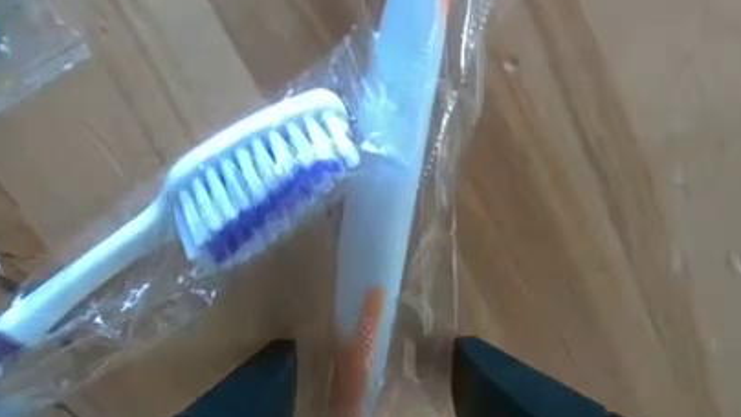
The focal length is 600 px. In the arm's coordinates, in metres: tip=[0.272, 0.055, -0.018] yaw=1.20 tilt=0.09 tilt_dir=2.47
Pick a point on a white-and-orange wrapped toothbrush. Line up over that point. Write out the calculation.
White-and-orange wrapped toothbrush: pixel (378, 294)
Spot straight below the gripper: (383, 357)
Gap right in the image ≈ -0.002 m
Gap up in the image ≈ 0.016 m
Image right, in the arm's axes = (cos(yaw), sin(yaw)) = (cos(1.20), sin(1.20)) = (0.362, 0.932)
Image up, in the arm's axes = (-sin(yaw), cos(yaw)) = (-0.932, 0.362)
Move = gap right × image right + gap up × image up = -0.002 × (0.362, 0.932) + 0.016 × (-0.932, 0.362) = (-0.016, 0.004) m
Goal = tip + move = (0.272, 0.055) + (-0.016, 0.004) = (0.256, 0.059) m
Distance to move = √((-0.016)² + 0.004²) = 0.016 m
Lined up before the move (within 0.02 m)? 0.016 < 0.02, so yes
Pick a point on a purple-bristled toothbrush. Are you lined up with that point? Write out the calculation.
Purple-bristled toothbrush: pixel (197, 221)
Spot straight below the gripper: (383, 357)
Gap right in the image ≈ -0.030 m
Gap up in the image ≈ 0.029 m
Image right, in the arm's axes = (cos(yaw), sin(yaw)) = (cos(1.20), sin(1.20)) = (0.362, 0.932)
Image up, in the arm's axes = (-sin(yaw), cos(yaw)) = (-0.932, 0.362)
Move = gap right × image right + gap up × image up = -0.030 × (0.362, 0.932) + 0.029 × (-0.932, 0.362) = (-0.038, -0.017) m
Goal = tip + move = (0.272, 0.055) + (-0.038, -0.017) = (0.234, 0.038) m
Distance to move = √((-0.038)² + (-0.017)²) = 0.042 m
Lined up (within 0.02 m)? 0.042 ≥ 0.02, so no
